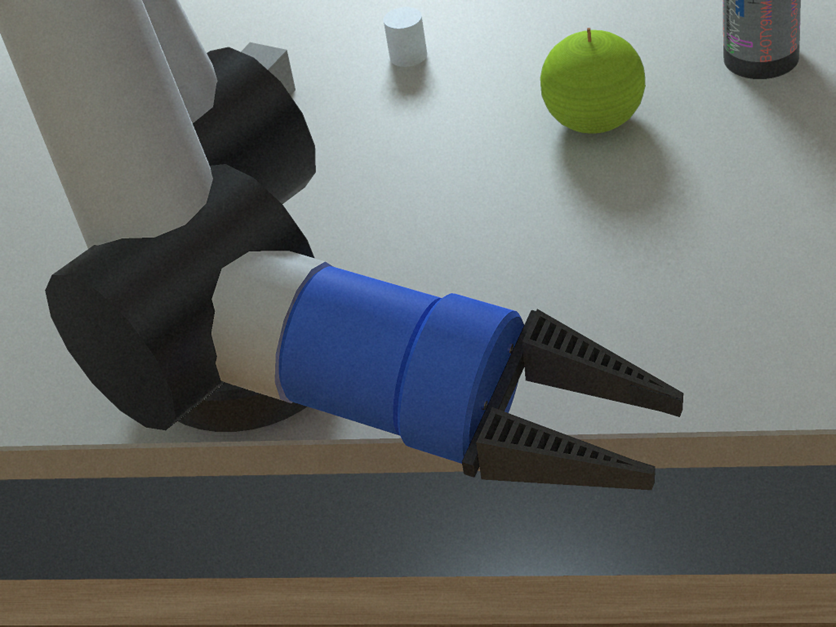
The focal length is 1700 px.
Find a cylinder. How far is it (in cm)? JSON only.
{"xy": [405, 37], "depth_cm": 127.4}
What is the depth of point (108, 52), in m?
0.837
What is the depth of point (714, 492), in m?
1.839
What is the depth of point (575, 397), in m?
1.011
